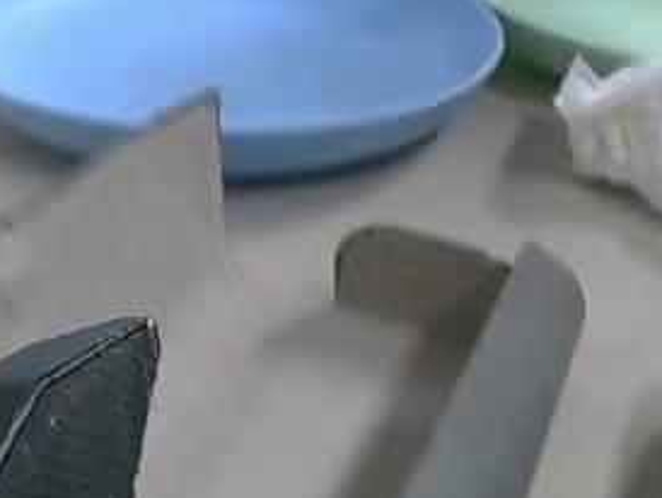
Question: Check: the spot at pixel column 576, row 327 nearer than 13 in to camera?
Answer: Yes

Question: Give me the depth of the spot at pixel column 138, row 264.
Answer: 7.8 in

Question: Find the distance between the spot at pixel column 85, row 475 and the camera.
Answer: 3.3 in

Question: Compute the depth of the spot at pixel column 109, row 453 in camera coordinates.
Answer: 3.6 in

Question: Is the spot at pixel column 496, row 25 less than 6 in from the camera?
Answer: No

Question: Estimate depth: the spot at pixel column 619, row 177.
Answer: 11.1 in

